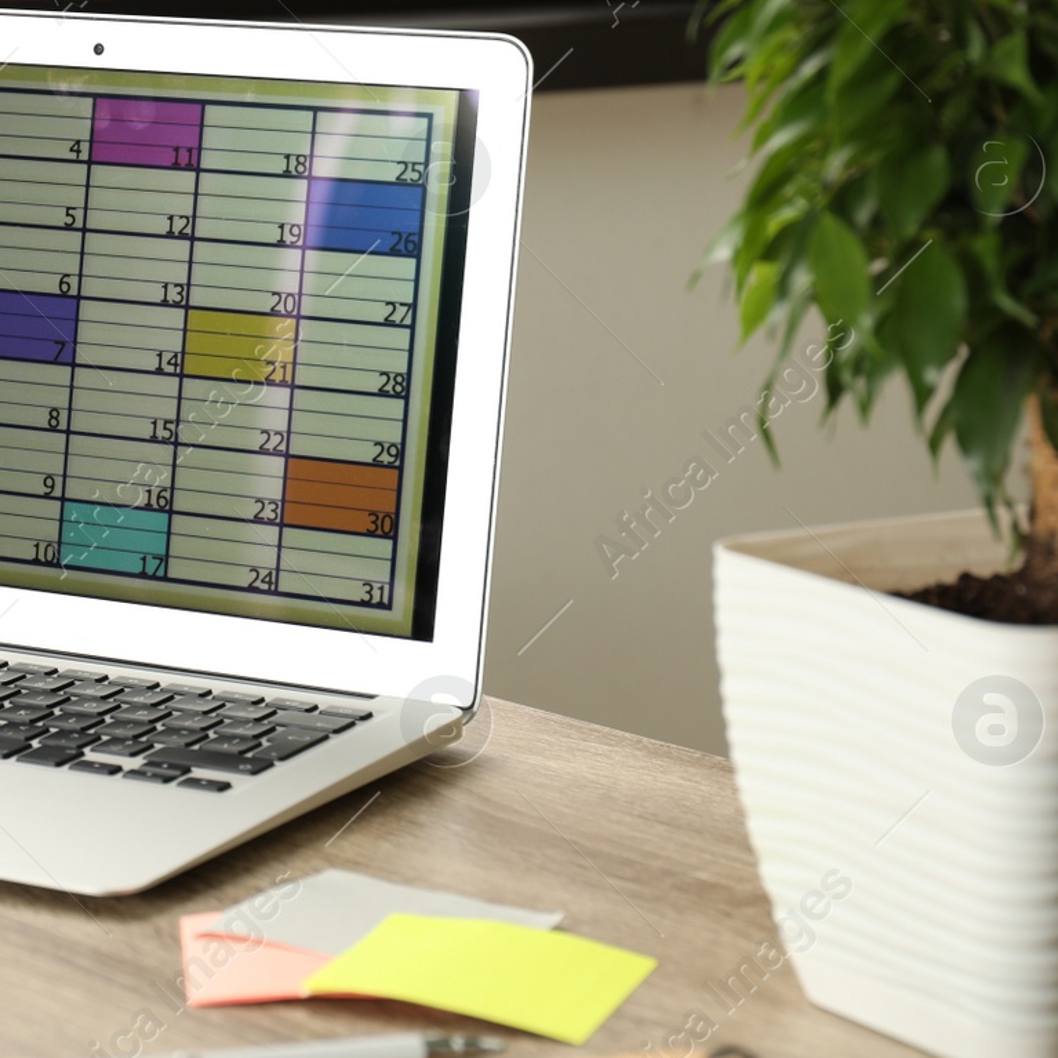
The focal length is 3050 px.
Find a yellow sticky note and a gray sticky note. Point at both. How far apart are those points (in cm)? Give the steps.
Yellow sticky note: pixel (490, 971), depth ≈ 76.0 cm
Gray sticky note: pixel (355, 912), depth ≈ 79.5 cm
Offset in the image plane ≈ 3.3 cm
Depth offset = 79.5 - 76.0 = 3.5 cm
Straight-line distance = √(offset in the image plane² + depth offset²) = √(3.3² + 3.5²) = 4.8 cm
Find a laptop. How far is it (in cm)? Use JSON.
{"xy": [44, 448], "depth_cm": 99.2}
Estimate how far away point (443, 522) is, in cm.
93.7
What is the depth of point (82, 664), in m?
0.967
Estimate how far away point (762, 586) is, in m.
0.738
